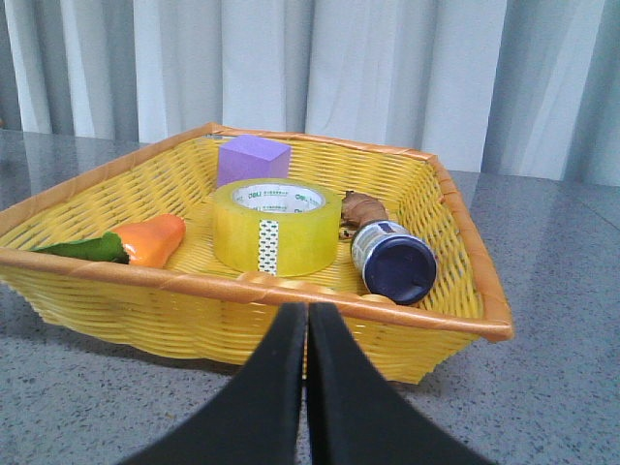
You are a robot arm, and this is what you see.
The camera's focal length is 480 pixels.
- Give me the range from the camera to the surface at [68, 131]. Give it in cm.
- That's 78.6 cm.
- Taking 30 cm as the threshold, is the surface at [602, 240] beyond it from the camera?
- yes
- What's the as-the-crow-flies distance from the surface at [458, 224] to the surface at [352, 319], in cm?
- About 16.9 cm apart.
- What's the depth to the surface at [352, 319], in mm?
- Close to 227 mm.
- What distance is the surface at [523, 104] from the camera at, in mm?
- Around 709 mm.
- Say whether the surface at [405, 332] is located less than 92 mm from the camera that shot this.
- no
